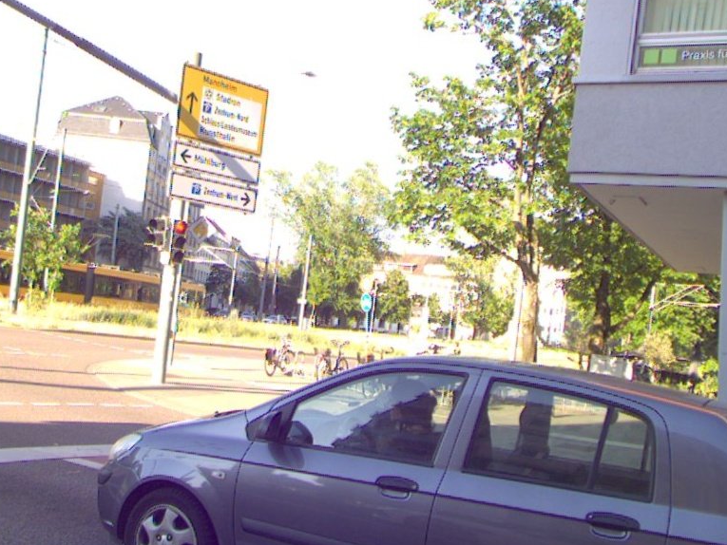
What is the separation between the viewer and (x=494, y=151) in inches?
1061

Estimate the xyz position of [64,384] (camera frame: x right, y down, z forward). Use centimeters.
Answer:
(-520, 186, 1572)

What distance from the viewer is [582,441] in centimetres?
406

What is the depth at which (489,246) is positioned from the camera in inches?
1086

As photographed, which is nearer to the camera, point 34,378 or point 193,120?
point 34,378

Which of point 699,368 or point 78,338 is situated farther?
point 699,368

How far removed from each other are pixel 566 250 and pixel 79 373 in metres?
21.1

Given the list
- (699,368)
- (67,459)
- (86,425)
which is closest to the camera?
(67,459)

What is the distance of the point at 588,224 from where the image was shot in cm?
3549

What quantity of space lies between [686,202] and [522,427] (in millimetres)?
11174

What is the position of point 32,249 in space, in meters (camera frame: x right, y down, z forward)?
(-15.18, -1.06, 41.67)

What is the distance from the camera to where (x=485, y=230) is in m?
26.6

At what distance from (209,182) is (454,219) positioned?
9571mm

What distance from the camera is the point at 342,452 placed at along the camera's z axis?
481cm

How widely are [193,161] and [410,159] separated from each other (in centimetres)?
1127

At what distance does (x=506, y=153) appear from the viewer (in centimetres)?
2768

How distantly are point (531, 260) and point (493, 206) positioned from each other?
2.93 m

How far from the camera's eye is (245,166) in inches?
736

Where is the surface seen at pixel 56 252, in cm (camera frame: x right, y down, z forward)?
(-1421, -91, 4215)

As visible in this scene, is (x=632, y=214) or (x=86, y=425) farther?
(x=632, y=214)

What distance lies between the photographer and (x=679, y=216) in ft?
55.4

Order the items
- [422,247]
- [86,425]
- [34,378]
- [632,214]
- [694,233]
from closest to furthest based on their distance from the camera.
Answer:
[86,425] → [34,378] → [632,214] → [694,233] → [422,247]

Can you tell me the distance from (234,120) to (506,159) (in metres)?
11.9
